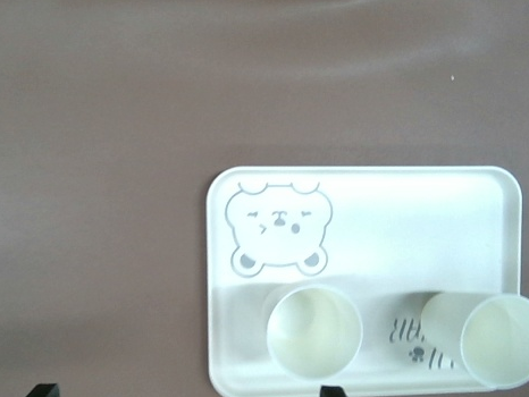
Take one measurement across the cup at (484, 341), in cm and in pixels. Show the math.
Physical size ≈ 7.3 cm
Edges: (484, 384), (486, 294)
Size in the image = √((486 − 484)² + (384 − 294)²) = 90 px
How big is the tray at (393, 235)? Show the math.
Physical size ≈ 31.2 cm
Edges: (208, 284), (519, 284)
Size in the image = 519 − 208 = 311 px
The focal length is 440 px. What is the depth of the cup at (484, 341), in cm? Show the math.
Distance = focal length × physical size / size in the image = 440 × 7.3 / 90 = 35.7 cm
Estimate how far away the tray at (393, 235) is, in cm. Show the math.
Distance = focal length × physical size / size in the image = 440 × 31.2 / 311 = 44.1 cm
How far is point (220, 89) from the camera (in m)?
0.41
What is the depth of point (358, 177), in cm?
42.4
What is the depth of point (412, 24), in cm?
42.5
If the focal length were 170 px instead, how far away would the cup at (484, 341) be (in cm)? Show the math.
Distance = focal length × physical size / size in the image = 170 × 7.3 / 90 = 13.8 cm
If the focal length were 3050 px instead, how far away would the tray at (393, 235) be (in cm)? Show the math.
Distance = focal length × physical size / size in the image = 3050 × 31.2 / 311 = 306.0 cm
